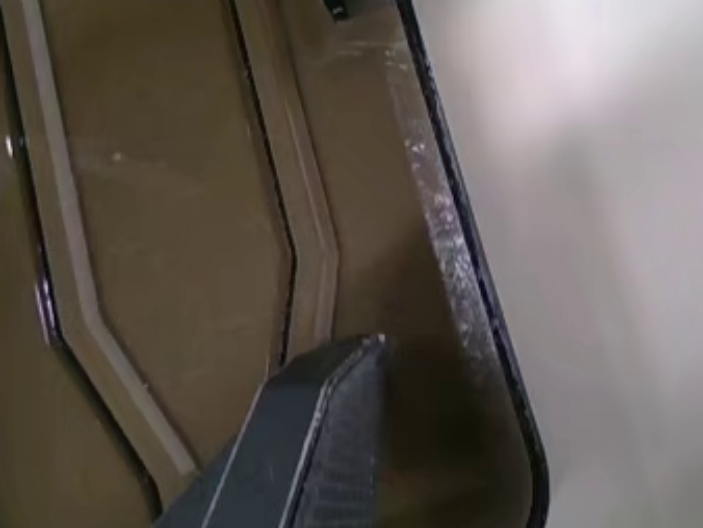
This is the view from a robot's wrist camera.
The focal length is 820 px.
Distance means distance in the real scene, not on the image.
Query: Can you measure the point at (19,294) to the point at (319,506)?
Result: 0.062 m.
Query: Please determine how far apart the point at (371,425) and the point at (211,269) are.
Result: 0.033 m.
Query: I want to know how far the point at (620,298) is from the camera.
Result: 0.102 m.
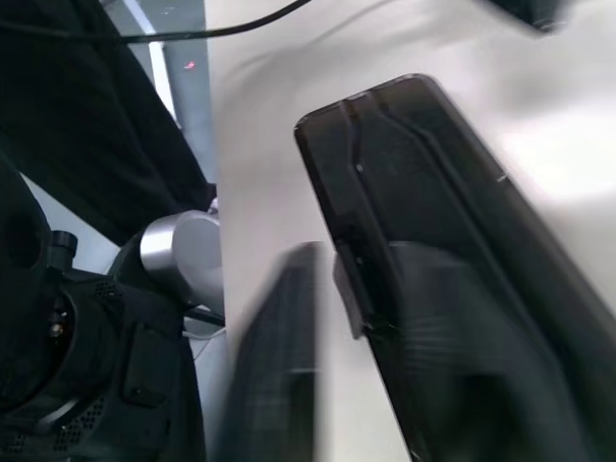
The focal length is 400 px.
Query: Can you measure the point at (43,345) to the point at (152,315)?
Result: 0.095 m.
Query: Please determine how far apart the point at (110,206) and the point at (282,351) are.
Result: 0.898 m.
Query: I want to know how far the point at (82,389) is from the camera.
Result: 0.260 m.
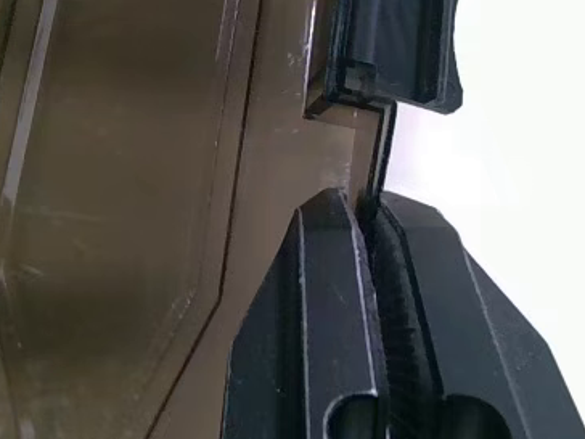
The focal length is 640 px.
Query: Can you measure the point at (23,196) to the point at (121,430)?
Result: 0.041 m.
Query: Please determine how far apart the point at (37,362) and the point at (105,116) are.
Result: 0.042 m.
Query: I want to know how far the point at (105,116) is from the camera.
Result: 0.108 m.
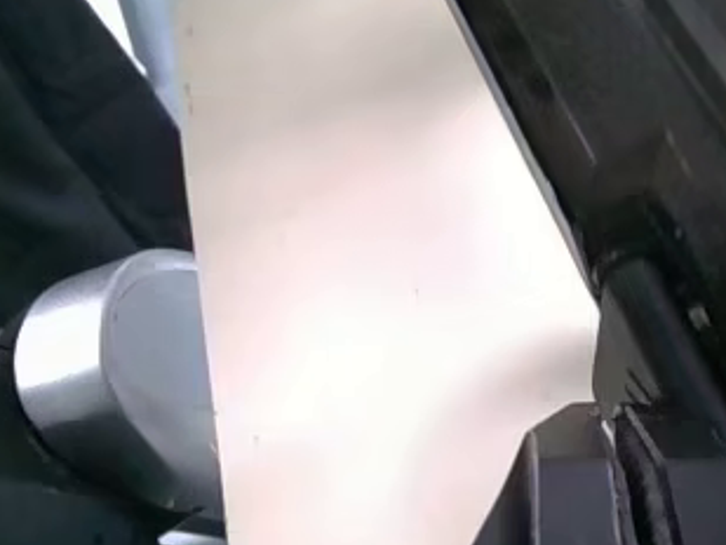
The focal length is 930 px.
Query: Can you measure the point at (31,447) to the point at (605,193)?
Result: 0.274 m.
Query: Please determine how far apart the point at (696,412) and the point at (715,480) are.
Result: 0.019 m.
Query: I want to know how far the point at (522,104) is from the camera.
Result: 0.122 m.
